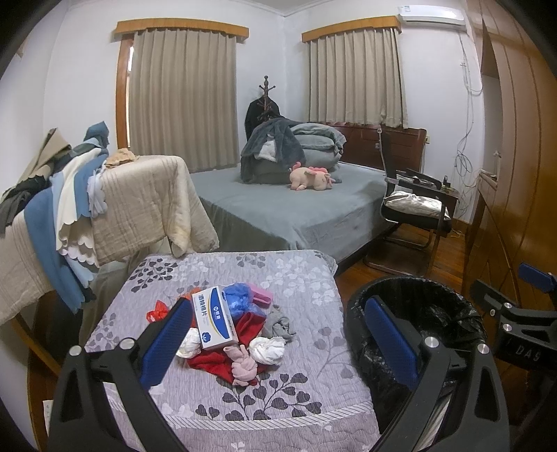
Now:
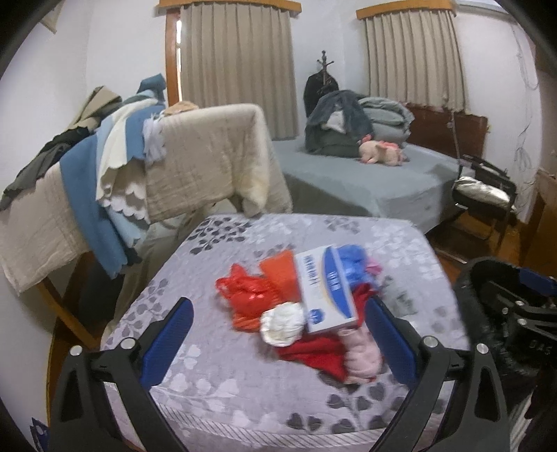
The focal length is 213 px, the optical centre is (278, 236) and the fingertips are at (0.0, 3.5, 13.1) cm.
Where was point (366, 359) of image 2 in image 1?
[243, 368]
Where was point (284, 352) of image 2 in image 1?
[191, 362]
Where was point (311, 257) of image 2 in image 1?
[203, 296]
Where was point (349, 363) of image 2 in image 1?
[233, 370]
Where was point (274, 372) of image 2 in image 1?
[187, 377]
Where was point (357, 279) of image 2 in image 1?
[241, 310]
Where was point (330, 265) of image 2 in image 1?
[215, 301]
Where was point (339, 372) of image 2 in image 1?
[229, 377]
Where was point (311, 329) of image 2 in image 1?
[203, 346]
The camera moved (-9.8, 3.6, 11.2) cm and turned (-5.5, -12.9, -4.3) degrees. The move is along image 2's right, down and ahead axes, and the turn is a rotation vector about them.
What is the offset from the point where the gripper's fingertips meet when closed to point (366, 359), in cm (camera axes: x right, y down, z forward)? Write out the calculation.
In image 1: (243, 368)
Lens distortion: too large to triangulate
Depth by eye ≈ 19.1 cm
Right of the camera ≈ 9.6 cm
Down from the camera ≈ 13.5 cm
From the fingertips = (right, down, depth) - fingertips = (9.6, 13.5, 19.1) - (0.0, 3.5, 13.1) = (9.6, 10.0, 6.0) cm
Between the fingers? no
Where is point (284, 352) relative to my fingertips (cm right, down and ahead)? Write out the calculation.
In image 1: (191, 362)
Lens distortion: too large to triangulate
Depth by eye ≈ 22.9 cm
Right of the camera ≈ 0.7 cm
Down from the camera ≈ 13.9 cm
From the fingertips = (right, down, depth) - fingertips = (0.7, 13.9, 22.9) - (0.0, 3.5, 13.1) = (0.7, 10.4, 9.8) cm
Between the fingers? no
